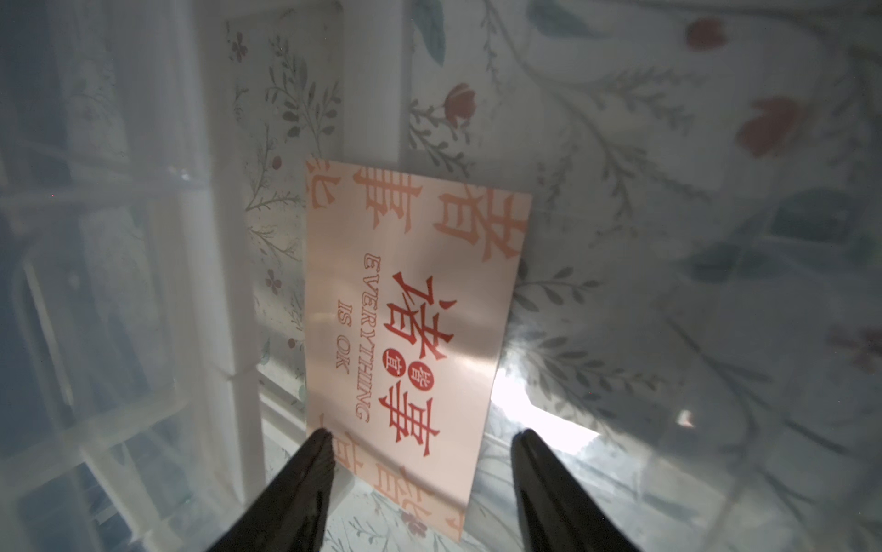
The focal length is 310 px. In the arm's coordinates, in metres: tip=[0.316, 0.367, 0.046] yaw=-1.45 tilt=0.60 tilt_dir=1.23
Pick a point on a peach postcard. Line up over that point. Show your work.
Peach postcard: at (410, 324)
Going straight down, the gripper lands at: (472, 393)
Gap right in the picture ≈ -0.027 m
Gap up in the picture ≈ 0.022 m
Picture right, in the arm's axes = (cos(yaw), sin(yaw)) = (cos(-1.45), sin(-1.45)) = (0.121, -0.993)
Picture up, in the arm's axes = (-sin(yaw), cos(yaw)) = (0.993, 0.121)
Move = gap right · picture right + gap up · picture up = -0.027 · (0.121, -0.993) + 0.022 · (0.993, 0.121) = (0.019, 0.029) m
New position = tip + move = (0.316, 0.367) + (0.019, 0.029) = (0.335, 0.396) m
Distance to move = √(0.019² + 0.029²) = 0.035 m
Lined up before moving (within 0.02 m)? 0.035 ≥ 0.02, so no
